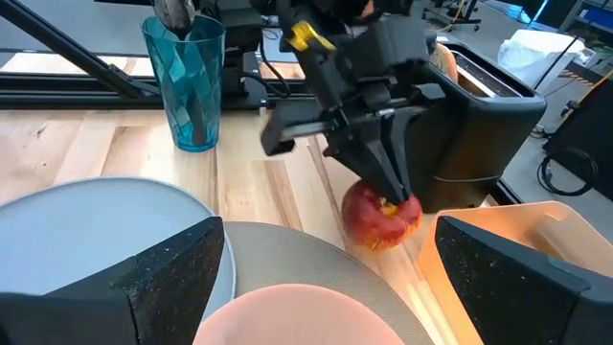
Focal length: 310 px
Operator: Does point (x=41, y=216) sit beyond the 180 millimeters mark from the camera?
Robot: Yes.
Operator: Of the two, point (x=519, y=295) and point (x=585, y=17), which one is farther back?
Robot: Point (x=585, y=17).
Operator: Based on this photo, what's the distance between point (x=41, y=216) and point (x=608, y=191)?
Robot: 2593 millimeters.
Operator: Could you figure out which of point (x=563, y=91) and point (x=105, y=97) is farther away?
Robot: Point (x=563, y=91).
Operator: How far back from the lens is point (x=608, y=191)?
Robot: 1843 millimeters.
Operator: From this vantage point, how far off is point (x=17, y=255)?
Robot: 282 millimeters.
